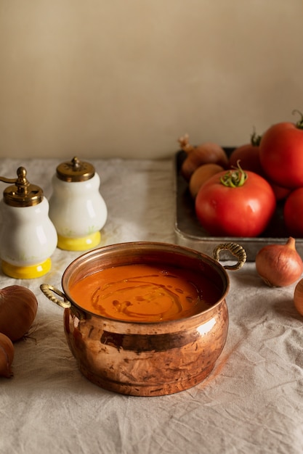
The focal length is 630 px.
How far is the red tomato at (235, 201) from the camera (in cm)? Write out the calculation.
Edge pixels: (195, 201), (276, 201)
True span ≈ 13.2 cm
Apparent span = 276 - 195 = 81 px
Depth = focal length * true span / apparent span = 630 * 13.2 / 81 = 102.7 cm
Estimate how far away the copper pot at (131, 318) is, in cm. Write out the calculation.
Edge pixels: (40, 288), (229, 288)
True span ≈ 20.7 cm
Apparent span = 229 - 40 = 189 px
Depth = focal length * true span / apparent span = 630 * 20.7 / 189 = 69.0 cm
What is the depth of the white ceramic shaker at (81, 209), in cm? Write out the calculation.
Edge pixels: (74, 156), (74, 251)
True span ≈ 15.5 cm
Apparent span = 251 - 156 = 95 px
Depth = focal length * true span / apparent span = 630 * 15.5 / 95 = 102.8 cm
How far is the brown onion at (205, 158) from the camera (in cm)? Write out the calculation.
Edge pixels: (182, 163), (228, 163)
True span ≈ 9.0 cm
Apparent span = 228 - 182 = 46 px
Depth = focal length * true span / apparent span = 630 * 9.0 / 46 = 123.3 cm
